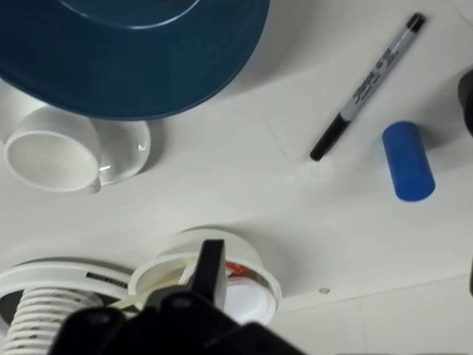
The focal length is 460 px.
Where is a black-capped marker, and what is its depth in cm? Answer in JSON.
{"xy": [368, 86], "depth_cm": 33.6}
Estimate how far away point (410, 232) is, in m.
0.48
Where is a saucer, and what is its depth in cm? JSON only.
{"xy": [122, 148], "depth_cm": 37.1}
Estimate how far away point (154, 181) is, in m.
0.42
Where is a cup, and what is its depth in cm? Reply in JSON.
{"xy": [62, 123], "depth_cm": 31.2}
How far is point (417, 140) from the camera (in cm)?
36.0
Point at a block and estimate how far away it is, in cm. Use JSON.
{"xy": [408, 161], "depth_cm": 34.7}
